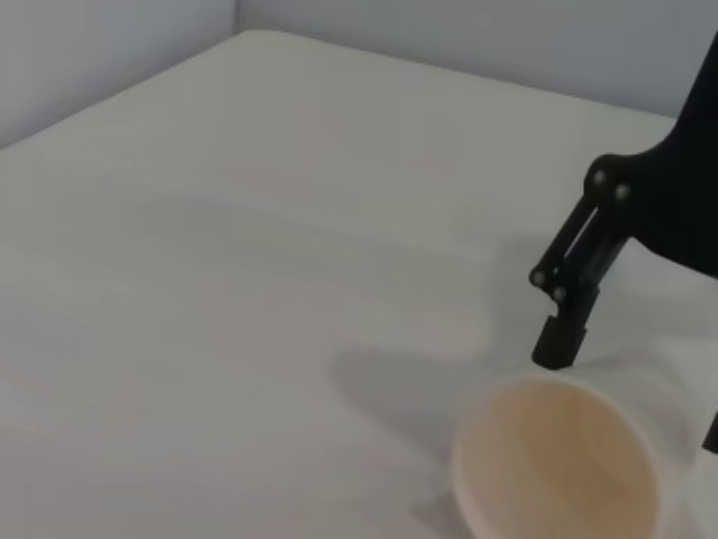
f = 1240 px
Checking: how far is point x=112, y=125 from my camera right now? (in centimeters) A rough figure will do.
73 centimeters
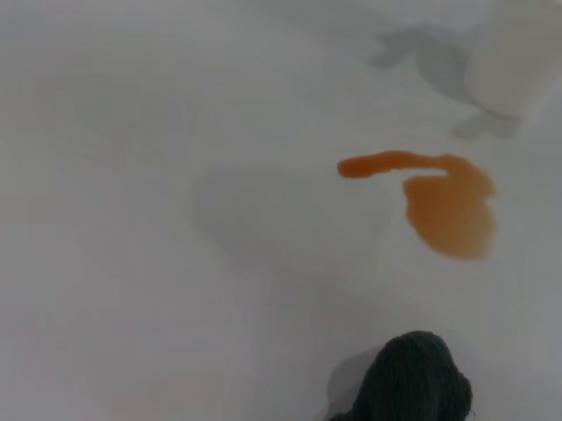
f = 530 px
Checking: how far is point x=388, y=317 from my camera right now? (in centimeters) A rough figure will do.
24 centimeters
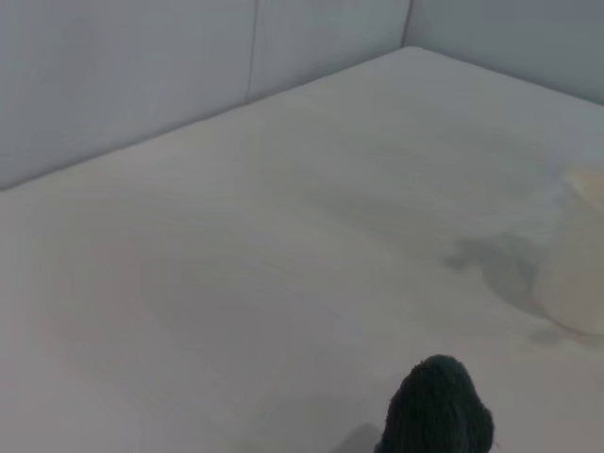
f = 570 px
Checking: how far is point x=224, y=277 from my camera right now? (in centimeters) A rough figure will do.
33 centimeters
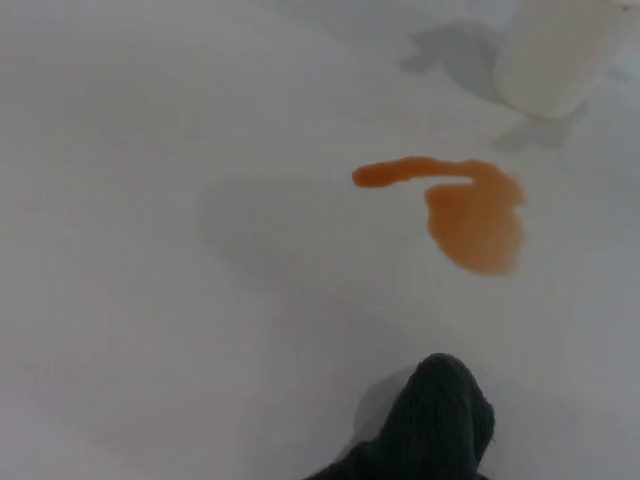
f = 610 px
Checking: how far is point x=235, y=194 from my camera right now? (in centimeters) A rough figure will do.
28 centimeters
